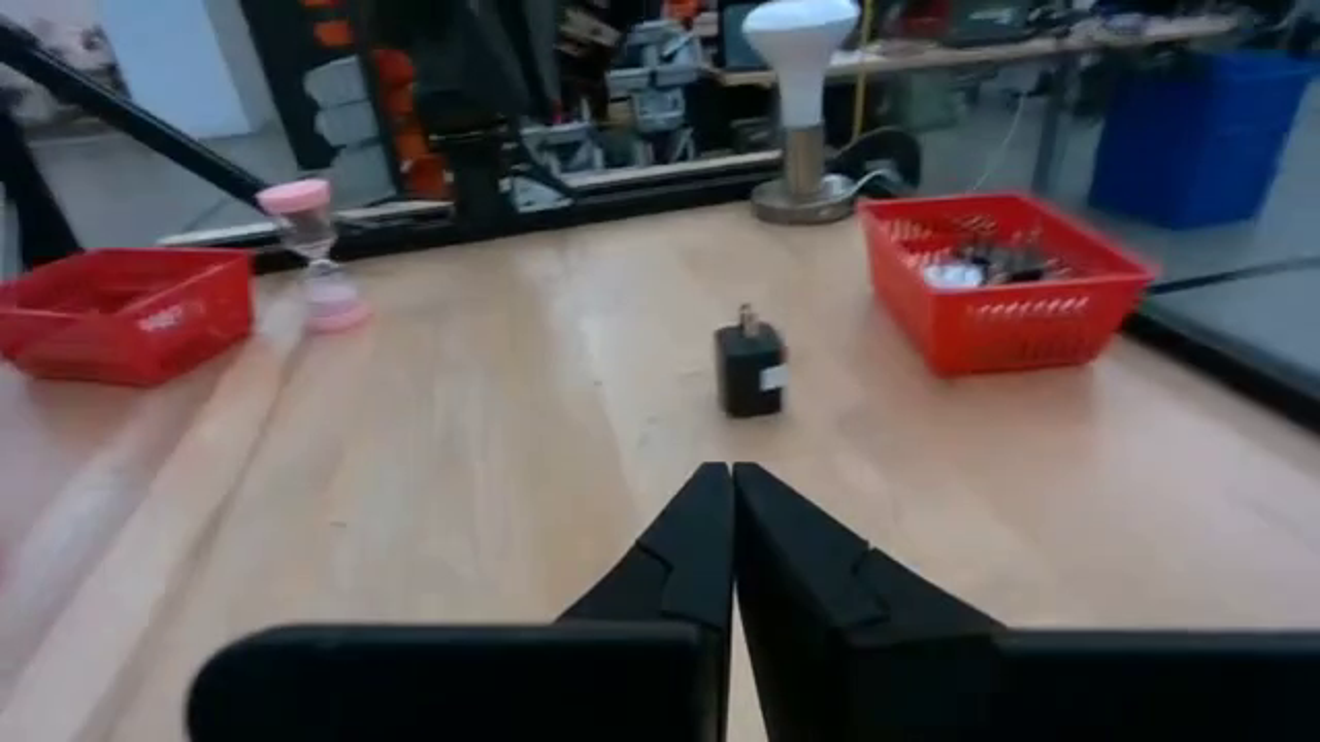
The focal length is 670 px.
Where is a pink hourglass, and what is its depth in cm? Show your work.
Position in the image: (295, 203)
Edges: (291, 184), (337, 331)
Size in the image = √((337 − 291)² + (331 − 184)²) = 154 px
True size ≈ 10.4 cm
Distance = focal length × true size ÷ size in the image = 670 × 10.4 ÷ 154 = 45.2 cm
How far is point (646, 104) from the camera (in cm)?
206.5
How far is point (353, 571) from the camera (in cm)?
27.5
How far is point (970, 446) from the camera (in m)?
0.312
